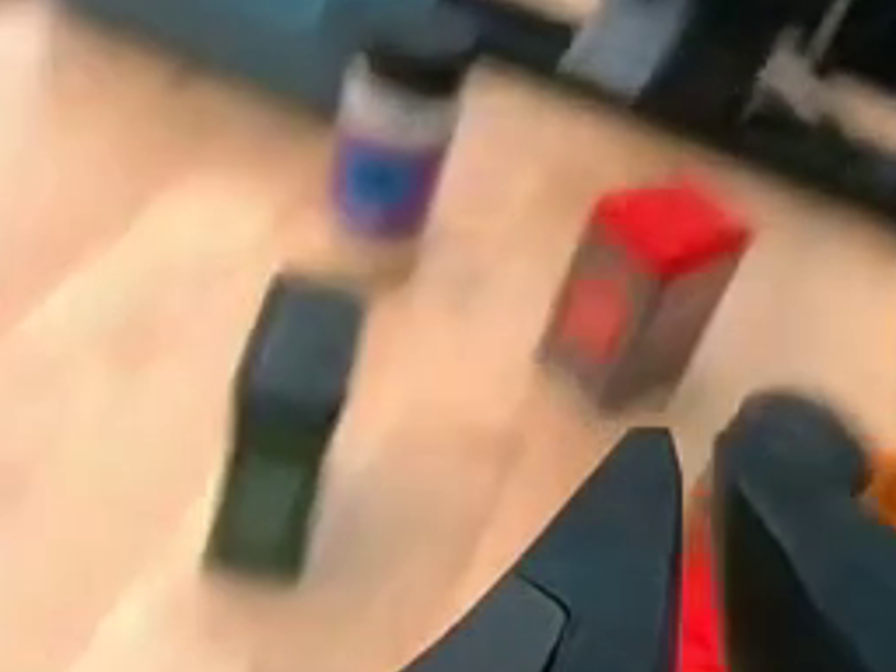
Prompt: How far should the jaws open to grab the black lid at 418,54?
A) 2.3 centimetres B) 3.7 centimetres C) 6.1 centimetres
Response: B)

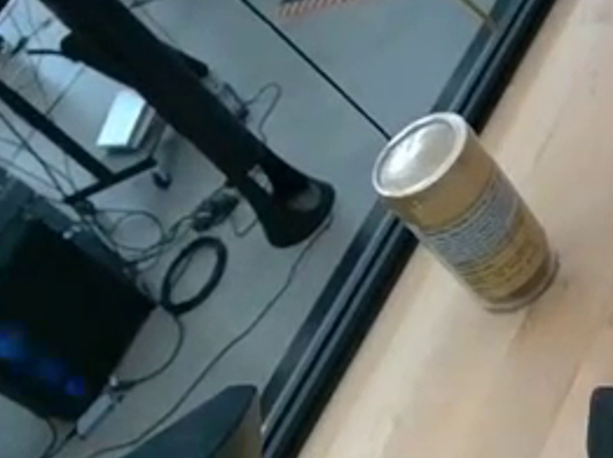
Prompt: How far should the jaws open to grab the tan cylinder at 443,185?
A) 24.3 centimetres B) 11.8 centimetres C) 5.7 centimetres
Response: C)

